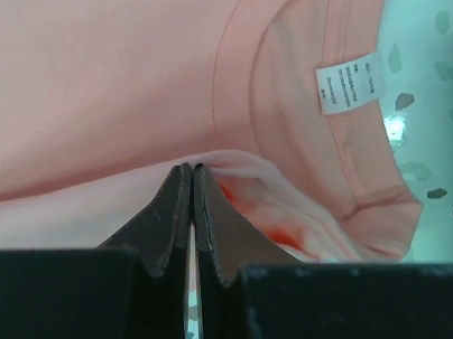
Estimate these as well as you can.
(1) To get to the white label, must the pink cloth located at column 61, row 19 move right or left in the picture?
A. left
B. right
Solution: B
(2) With the gripper fingers opening to 0.04 m, is the white label too wide to fit between them?
A. No
B. Yes
Solution: A
(3) The pink cloth located at column 61, row 19 stays where it is. Does the white label need to move up or down in the image to get there?
A. up
B. down
Solution: A
